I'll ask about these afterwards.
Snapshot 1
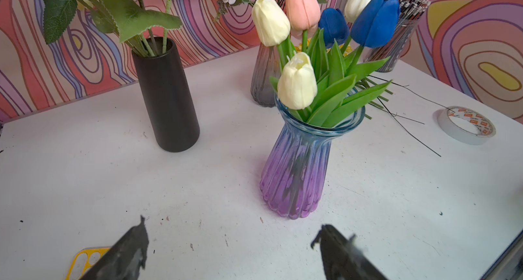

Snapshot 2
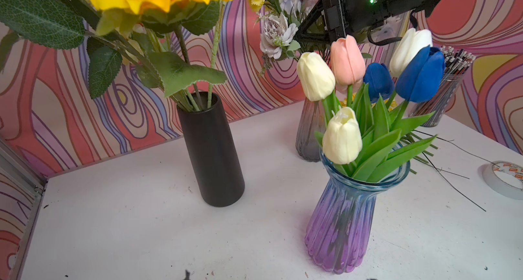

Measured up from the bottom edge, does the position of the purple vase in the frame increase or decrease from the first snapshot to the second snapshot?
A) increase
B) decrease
B

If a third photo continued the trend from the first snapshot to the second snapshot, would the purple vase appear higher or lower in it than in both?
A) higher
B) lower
B

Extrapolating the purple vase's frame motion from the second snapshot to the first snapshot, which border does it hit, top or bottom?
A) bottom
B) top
B

